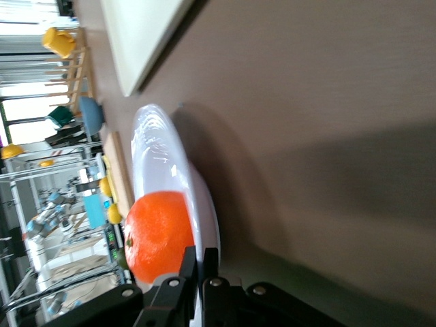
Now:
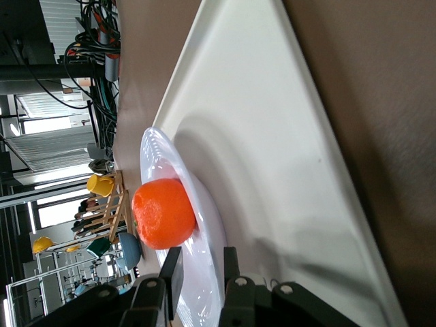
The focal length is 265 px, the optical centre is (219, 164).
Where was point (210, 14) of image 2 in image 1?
out of view
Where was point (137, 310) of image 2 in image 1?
on the gripper
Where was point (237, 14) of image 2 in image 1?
out of view
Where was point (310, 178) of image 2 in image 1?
out of view
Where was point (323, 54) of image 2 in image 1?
out of view
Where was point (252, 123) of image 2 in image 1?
out of view
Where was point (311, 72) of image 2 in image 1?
out of view
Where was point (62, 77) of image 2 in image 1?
out of view
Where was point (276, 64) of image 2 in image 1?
out of view
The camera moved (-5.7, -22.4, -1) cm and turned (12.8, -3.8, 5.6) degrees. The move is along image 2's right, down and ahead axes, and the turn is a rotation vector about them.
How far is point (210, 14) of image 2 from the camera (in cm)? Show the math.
Match in image 1: out of view, so can't triangulate
Depth ≈ 17.1 cm
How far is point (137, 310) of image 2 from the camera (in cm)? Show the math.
Match in image 1: it moves with the camera, so can't triangulate
Depth ≈ 9.2 cm
